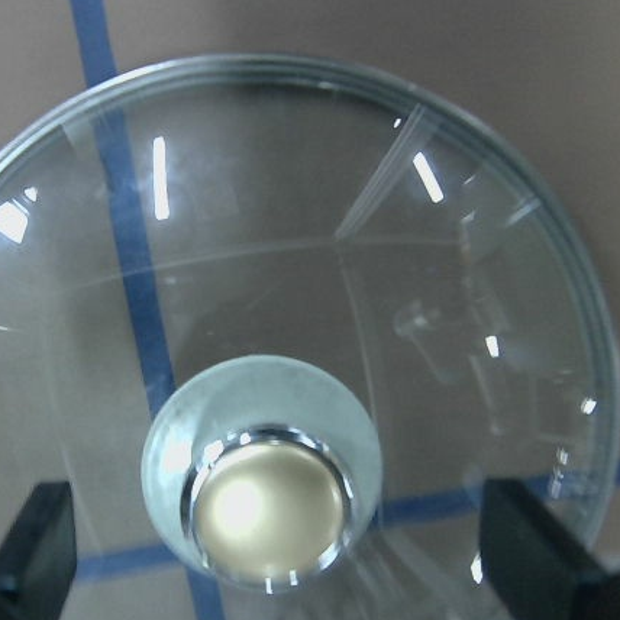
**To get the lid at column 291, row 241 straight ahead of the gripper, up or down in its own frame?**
up

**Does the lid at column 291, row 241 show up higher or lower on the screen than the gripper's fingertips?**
higher

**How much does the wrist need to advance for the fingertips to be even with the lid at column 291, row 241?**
7.5 cm

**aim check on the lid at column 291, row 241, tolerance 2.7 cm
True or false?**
false

